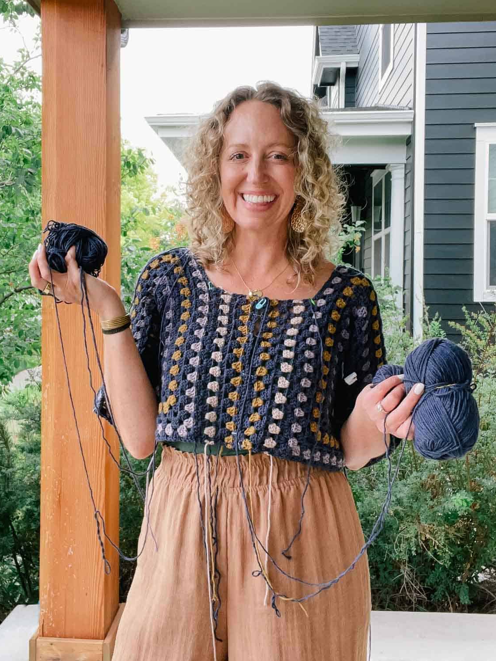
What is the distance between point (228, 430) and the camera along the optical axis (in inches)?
44.9

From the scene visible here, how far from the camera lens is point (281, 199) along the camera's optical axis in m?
1.21

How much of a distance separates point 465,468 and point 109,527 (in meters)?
1.71

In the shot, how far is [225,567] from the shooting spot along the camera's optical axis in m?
1.10

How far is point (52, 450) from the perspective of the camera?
2130 mm

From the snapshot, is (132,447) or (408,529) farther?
(408,529)

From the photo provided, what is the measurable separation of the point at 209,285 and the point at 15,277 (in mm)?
2730

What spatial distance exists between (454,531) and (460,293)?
282 centimetres

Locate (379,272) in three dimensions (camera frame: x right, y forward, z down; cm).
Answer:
(144, 675, -63)

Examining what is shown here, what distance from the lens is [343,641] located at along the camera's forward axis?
1131 mm

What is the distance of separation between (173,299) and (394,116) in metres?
4.63

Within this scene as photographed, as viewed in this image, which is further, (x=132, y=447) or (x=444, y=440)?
(x=132, y=447)

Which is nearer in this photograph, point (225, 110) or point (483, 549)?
point (225, 110)

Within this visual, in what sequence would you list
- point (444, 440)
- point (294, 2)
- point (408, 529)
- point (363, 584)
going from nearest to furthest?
point (444, 440) < point (363, 584) < point (294, 2) < point (408, 529)

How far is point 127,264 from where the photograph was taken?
358 centimetres

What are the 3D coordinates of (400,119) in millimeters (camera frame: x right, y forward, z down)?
(1314, 5287, -1818)

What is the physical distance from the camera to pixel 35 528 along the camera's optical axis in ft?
9.64

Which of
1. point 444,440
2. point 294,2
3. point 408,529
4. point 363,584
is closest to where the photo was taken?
point 444,440

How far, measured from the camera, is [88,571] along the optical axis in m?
2.15

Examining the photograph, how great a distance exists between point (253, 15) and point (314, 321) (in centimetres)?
147

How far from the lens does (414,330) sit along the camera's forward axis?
514 centimetres

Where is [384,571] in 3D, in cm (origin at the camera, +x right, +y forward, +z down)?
(65, 294, 114)

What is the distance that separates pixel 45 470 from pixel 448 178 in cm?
429
